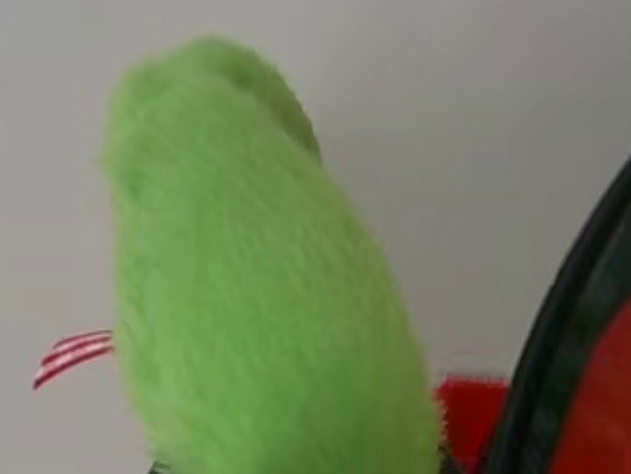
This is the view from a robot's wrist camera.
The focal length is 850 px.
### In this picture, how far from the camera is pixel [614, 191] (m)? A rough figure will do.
I'd say 0.12 metres.

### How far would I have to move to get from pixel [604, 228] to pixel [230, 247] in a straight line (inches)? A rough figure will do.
Straight line: 3 inches.

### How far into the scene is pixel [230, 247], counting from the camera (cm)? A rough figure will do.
Maybe 6 centimetres.

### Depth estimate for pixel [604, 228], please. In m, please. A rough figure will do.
0.12 metres or so.

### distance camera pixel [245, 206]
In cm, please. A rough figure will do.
7 centimetres, roughly.

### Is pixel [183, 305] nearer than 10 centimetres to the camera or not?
Yes

